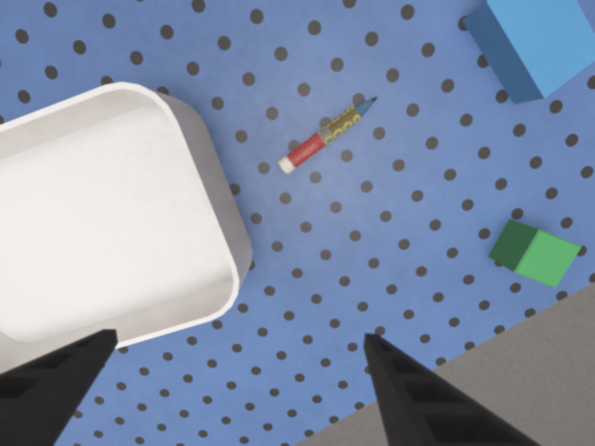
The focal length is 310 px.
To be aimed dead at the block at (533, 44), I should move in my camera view up.
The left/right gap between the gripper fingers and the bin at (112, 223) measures 143 mm left.
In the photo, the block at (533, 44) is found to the right of the gripper.
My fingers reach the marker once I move 45 mm right, 64 mm up and 166 mm forward.
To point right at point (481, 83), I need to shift 170 mm right and 105 mm up.
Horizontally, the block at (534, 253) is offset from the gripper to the right.
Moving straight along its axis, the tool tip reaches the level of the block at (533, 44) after 144 mm.
